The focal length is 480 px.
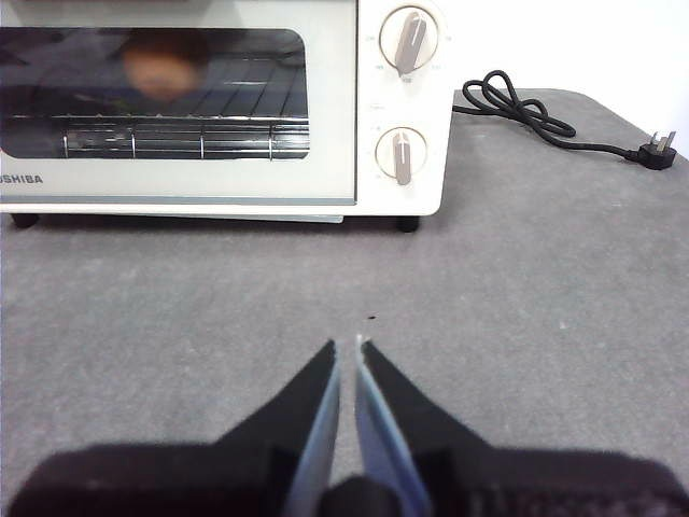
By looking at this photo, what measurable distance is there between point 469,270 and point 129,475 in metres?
0.331

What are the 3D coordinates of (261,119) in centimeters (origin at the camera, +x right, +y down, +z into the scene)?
(-6.4, -9.6, 33.8)

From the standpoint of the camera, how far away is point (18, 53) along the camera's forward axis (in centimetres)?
31.3

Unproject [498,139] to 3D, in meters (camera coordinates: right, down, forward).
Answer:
(0.176, -0.142, 0.588)

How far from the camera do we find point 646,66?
0.722 m

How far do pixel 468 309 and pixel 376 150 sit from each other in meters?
0.129

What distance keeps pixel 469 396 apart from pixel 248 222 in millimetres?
239

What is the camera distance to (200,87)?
1.075 feet

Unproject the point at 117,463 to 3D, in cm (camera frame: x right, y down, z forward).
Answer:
(-2.6, 2.3, 5.4)

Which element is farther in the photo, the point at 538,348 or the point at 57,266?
the point at 57,266

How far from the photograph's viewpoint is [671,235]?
1.353 feet

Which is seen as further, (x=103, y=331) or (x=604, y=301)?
(x=604, y=301)

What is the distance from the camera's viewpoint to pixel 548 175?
1.666 ft

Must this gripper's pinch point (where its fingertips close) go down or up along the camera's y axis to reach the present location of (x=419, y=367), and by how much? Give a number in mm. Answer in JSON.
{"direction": "down", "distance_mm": 39}

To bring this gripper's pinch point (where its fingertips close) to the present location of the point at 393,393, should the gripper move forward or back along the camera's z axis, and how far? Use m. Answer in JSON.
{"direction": "back", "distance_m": 0.036}

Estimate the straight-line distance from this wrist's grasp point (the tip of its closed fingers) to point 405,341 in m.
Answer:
0.172

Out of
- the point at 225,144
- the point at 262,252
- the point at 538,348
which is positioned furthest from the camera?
the point at 262,252

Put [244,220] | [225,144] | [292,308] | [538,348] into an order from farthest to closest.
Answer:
[244,220], [225,144], [292,308], [538,348]

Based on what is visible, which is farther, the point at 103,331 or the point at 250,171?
the point at 250,171

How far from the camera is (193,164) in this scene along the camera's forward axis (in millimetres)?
354

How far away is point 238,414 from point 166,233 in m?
0.198

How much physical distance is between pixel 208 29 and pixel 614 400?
0.323 meters

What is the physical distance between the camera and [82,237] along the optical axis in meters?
0.389

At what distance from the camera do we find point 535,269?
366 millimetres

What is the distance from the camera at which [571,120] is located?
0.650 m

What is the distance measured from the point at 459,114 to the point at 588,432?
19.64 inches

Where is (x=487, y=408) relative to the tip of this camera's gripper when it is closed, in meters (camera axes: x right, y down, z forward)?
(0.072, 0.055, 0.127)
